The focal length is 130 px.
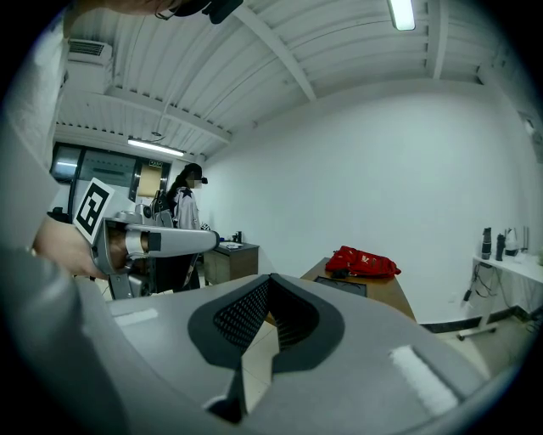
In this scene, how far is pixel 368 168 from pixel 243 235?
1.886 m

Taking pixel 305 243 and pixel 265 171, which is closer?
pixel 305 243

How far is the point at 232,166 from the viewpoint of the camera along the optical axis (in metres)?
2.368

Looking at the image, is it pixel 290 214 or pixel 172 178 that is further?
pixel 172 178

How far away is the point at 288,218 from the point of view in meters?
1.540

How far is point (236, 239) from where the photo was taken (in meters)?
2.077

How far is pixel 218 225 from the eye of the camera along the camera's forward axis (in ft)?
8.426

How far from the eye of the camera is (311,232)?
4.402 ft

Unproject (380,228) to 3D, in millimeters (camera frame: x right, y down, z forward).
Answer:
(951, 117, 932)

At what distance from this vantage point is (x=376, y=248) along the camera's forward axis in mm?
942

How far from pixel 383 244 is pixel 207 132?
10.385 feet

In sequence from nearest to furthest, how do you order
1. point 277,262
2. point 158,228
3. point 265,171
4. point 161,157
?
1. point 158,228
2. point 277,262
3. point 265,171
4. point 161,157

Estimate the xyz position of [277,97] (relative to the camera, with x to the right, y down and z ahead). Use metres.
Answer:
(0.067, -1.743, 1.492)

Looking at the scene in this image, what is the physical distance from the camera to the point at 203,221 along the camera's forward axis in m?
3.088

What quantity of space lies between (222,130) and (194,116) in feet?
2.070

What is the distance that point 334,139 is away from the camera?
1202mm

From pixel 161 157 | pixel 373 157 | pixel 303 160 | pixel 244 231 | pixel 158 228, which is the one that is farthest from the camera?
pixel 161 157

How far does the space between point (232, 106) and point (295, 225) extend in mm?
2143

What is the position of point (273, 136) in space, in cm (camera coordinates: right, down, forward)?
(1.7, -118.7, 174.3)

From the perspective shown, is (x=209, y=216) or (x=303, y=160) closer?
(x=303, y=160)

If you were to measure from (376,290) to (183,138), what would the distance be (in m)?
4.051

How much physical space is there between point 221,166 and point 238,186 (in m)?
0.932

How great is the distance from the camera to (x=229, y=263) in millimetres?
1461
